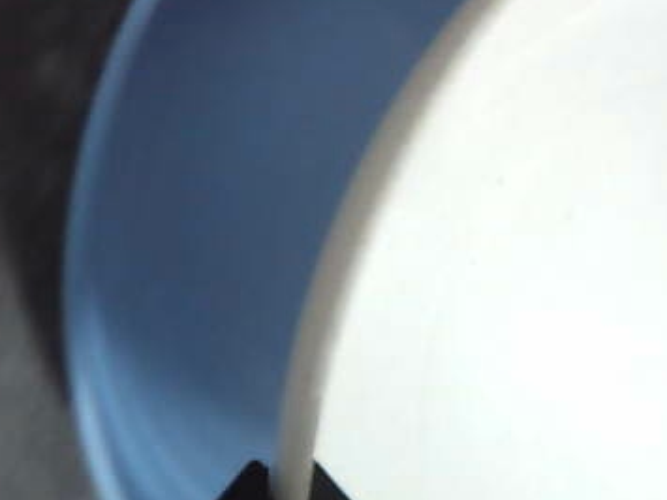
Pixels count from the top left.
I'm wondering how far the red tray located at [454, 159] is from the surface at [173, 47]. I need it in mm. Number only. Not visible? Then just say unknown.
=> unknown
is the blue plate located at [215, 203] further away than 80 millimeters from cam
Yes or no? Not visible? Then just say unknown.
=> Yes
